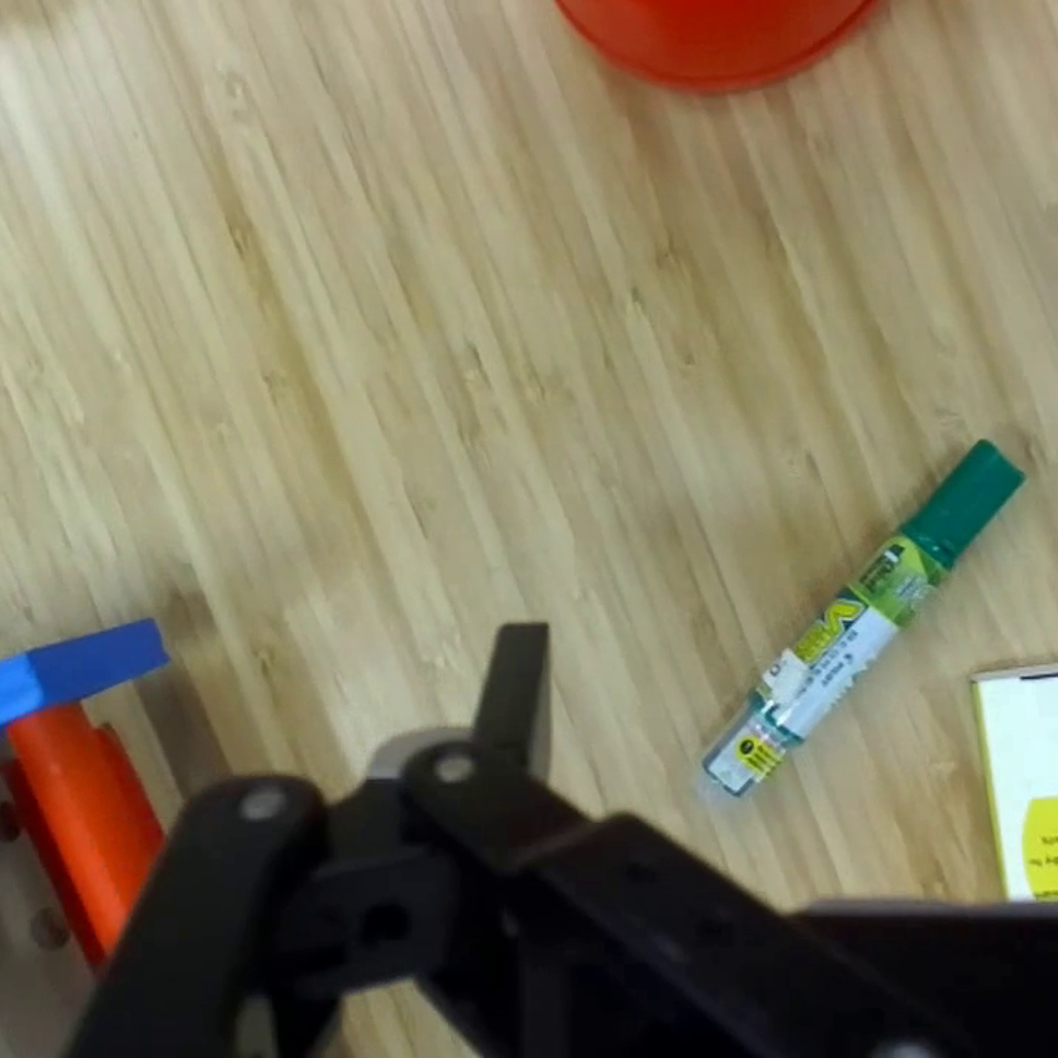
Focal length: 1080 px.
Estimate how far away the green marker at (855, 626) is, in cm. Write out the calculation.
Actual size ≈ 12.5 cm
Edges: (715, 782), (1005, 460)
Apparent size = √((1005 - 715)² + (782 - 460)²) = 433 px
Distance from the camera = focal length × actual size / apparent size = 1080 × 12.5 / 433 = 31.2 cm
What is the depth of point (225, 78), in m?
0.34
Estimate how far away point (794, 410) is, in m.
0.33
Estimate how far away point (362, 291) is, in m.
0.34
